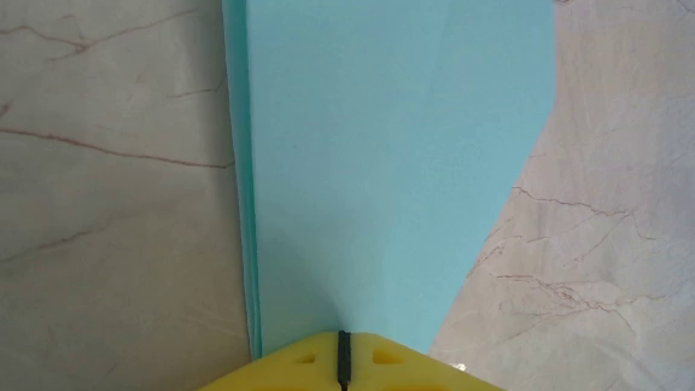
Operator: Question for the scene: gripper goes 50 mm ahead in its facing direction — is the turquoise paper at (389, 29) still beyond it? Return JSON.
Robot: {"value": false}
